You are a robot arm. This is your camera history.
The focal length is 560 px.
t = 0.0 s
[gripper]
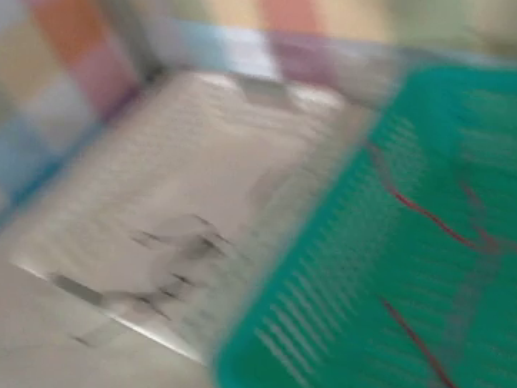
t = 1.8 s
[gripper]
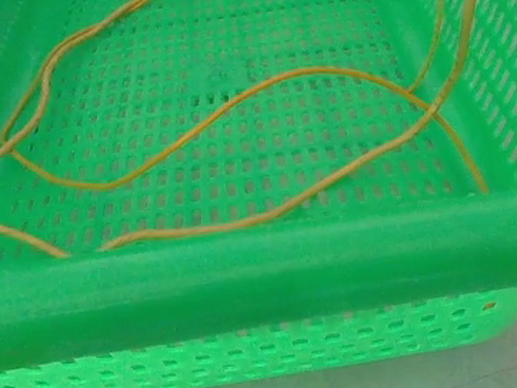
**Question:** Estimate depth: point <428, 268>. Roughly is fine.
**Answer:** 0.08 metres

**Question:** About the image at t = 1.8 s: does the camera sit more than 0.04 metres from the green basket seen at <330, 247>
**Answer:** yes

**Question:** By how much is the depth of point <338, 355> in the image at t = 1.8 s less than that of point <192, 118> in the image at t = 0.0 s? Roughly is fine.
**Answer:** 0.53 metres

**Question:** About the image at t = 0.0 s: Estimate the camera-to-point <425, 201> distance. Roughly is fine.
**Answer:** 0.53 metres

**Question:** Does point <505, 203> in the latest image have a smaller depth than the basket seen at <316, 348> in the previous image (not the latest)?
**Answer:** yes

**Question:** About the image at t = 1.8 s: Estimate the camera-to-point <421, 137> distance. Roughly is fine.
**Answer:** 0.22 metres

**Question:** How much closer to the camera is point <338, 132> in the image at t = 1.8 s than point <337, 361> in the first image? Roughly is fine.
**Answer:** 0.21 metres

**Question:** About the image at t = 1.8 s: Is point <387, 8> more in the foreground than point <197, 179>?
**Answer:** no

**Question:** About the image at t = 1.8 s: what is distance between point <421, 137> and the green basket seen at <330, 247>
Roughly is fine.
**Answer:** 0.16 metres

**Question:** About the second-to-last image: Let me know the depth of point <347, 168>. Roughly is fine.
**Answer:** 0.45 metres

